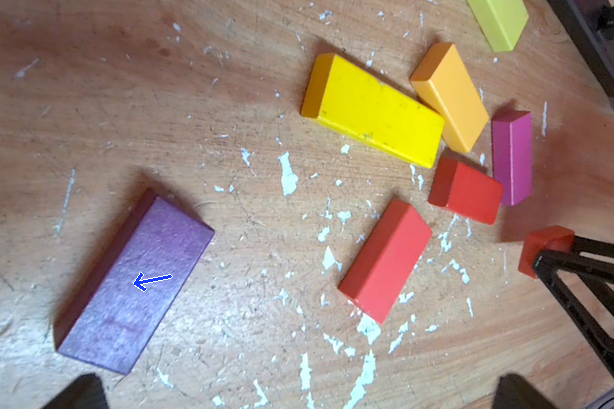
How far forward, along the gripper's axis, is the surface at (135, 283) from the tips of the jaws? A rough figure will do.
approx. 0.05 m
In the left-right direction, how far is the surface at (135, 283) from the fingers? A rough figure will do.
0.06 m left
